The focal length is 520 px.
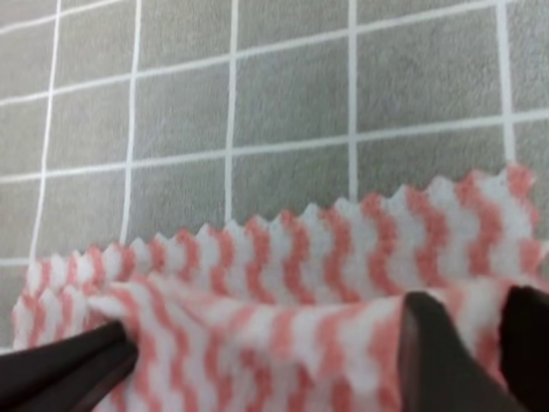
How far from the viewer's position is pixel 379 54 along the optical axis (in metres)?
0.181

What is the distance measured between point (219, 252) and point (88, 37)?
0.124m

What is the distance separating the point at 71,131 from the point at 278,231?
11.2cm

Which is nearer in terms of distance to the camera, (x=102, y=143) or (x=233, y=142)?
(x=233, y=142)

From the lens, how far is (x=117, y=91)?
226 mm

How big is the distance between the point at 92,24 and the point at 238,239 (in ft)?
0.424

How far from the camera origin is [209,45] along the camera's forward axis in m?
0.211

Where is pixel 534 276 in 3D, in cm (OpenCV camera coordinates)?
(7.6, 1.6, 14.8)

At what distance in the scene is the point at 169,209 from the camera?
0.204 m

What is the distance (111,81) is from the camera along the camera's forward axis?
0.229 meters

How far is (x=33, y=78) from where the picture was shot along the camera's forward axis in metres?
0.250

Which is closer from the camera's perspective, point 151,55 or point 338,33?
point 338,33

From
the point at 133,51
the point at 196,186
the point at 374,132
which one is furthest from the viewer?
the point at 133,51

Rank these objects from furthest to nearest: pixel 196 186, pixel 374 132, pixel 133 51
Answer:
1. pixel 133 51
2. pixel 196 186
3. pixel 374 132

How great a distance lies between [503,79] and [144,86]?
0.138 m

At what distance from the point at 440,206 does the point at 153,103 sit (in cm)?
12.2

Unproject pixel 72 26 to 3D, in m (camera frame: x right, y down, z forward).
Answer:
(-0.090, -0.091, 0.246)

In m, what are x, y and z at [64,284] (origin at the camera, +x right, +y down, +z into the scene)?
(-0.083, 0.026, 0.217)

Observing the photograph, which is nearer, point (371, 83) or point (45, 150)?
point (371, 83)

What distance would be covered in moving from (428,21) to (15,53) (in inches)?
7.74

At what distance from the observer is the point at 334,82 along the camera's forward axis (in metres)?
0.185

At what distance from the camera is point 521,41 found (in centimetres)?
16.3

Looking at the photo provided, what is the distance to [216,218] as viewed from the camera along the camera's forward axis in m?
0.194
